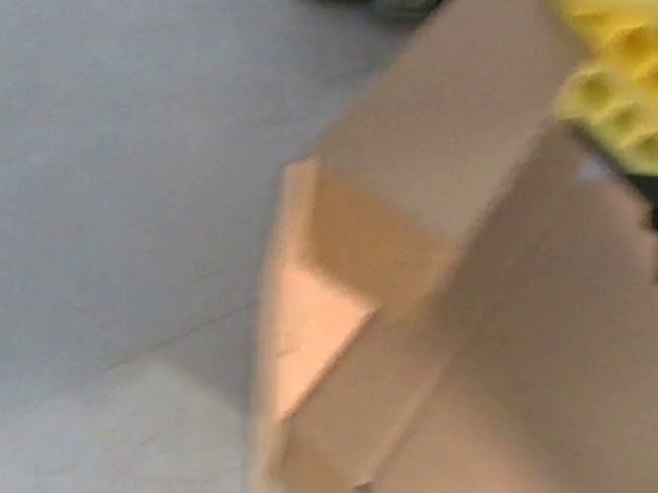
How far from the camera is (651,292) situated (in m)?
0.387

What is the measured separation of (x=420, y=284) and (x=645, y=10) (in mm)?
97

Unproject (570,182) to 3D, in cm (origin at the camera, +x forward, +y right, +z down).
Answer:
(38.9, 12.6, -3.3)

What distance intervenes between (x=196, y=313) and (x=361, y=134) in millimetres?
138

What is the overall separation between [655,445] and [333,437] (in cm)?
16.9

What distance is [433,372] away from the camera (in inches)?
12.61

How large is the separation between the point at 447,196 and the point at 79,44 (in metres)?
0.196

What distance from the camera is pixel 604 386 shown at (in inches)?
13.90

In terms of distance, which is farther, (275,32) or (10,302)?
(275,32)

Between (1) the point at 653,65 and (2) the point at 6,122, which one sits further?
(2) the point at 6,122

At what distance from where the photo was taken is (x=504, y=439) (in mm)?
323

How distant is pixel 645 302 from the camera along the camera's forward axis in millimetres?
382

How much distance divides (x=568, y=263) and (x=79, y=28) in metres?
0.240

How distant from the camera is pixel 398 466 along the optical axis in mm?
300

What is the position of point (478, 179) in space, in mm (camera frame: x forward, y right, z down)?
(172, 34, -15)

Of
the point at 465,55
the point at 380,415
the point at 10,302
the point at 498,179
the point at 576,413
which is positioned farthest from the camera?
the point at 576,413

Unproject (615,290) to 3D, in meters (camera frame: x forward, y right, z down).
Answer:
(0.377, 0.146, 0.022)

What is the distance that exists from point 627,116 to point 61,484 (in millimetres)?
210

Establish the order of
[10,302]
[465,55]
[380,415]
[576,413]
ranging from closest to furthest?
[465,55] → [10,302] → [380,415] → [576,413]

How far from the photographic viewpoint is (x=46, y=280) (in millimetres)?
274

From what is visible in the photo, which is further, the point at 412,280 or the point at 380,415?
the point at 380,415

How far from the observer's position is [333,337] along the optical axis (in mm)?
301

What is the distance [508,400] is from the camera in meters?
0.330
